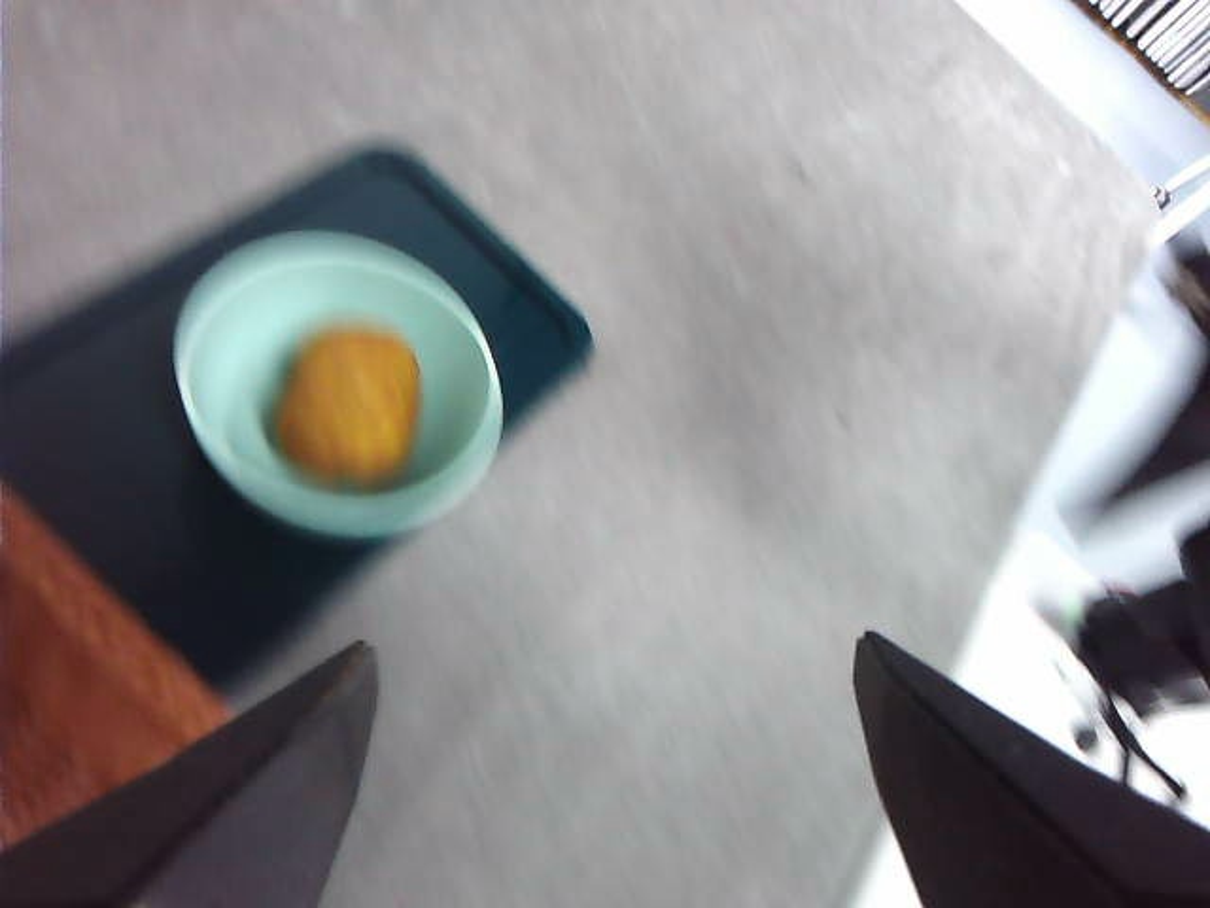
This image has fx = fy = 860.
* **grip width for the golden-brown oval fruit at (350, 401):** 5.4 centimeters.
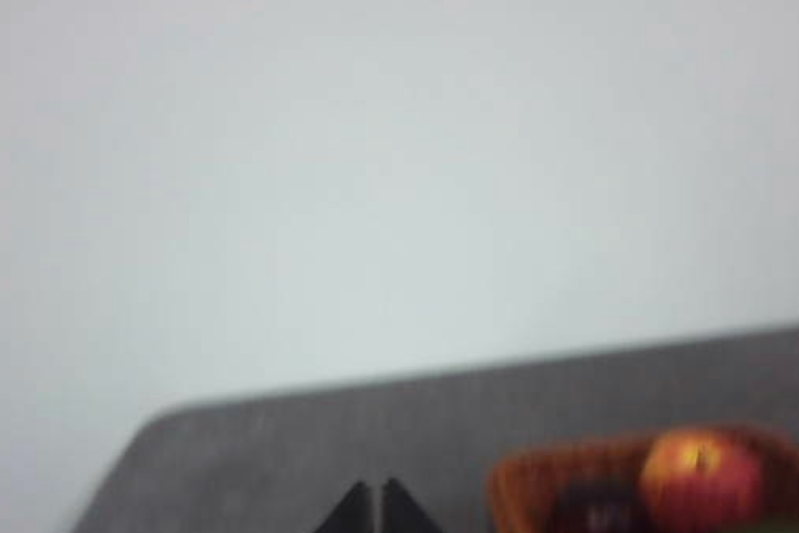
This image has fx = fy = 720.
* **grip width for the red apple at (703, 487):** 6.9 centimeters.
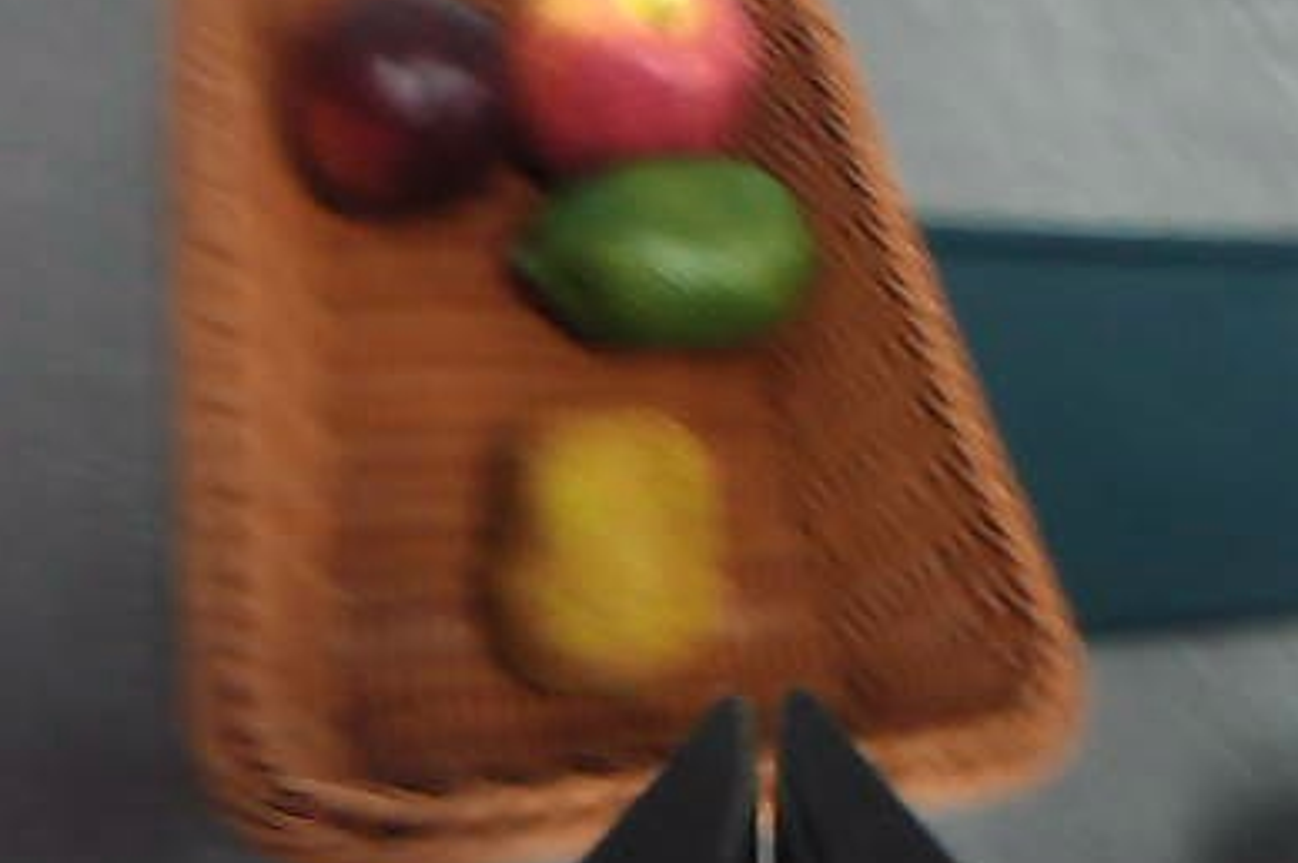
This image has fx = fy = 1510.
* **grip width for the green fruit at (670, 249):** 5.0 centimeters.
